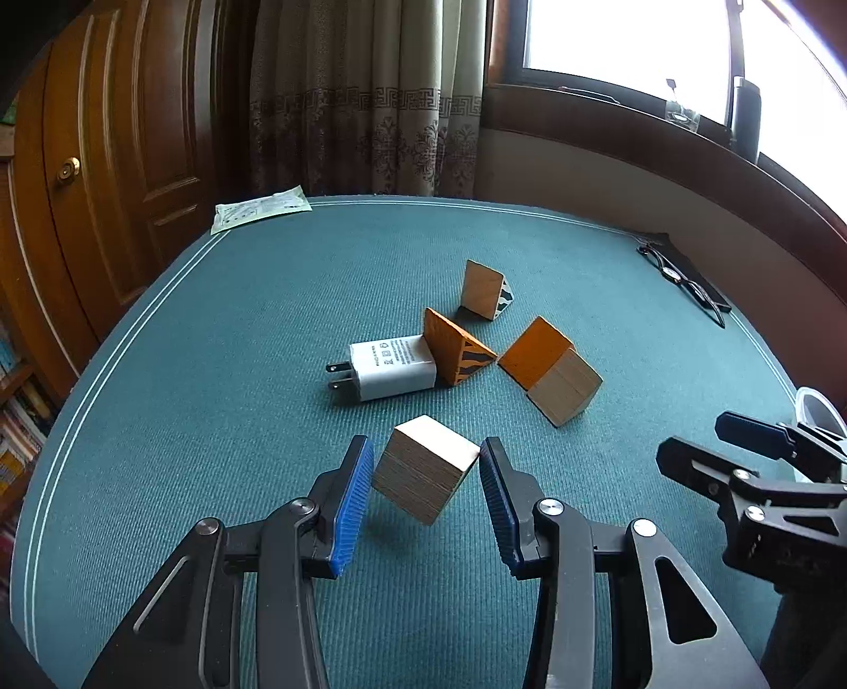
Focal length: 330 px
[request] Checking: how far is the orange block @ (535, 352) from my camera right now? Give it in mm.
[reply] Close to 193 mm.
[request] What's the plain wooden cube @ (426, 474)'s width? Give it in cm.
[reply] Around 3.0 cm across.
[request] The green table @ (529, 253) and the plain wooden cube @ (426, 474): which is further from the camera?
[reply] The green table, it's more distant.
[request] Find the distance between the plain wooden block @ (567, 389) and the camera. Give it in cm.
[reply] The plain wooden block @ (567, 389) sits about 17.3 cm away.
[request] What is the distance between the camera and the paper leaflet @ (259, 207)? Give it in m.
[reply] 0.394 m.
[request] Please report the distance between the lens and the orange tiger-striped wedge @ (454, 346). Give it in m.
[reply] Looks like 0.171 m.
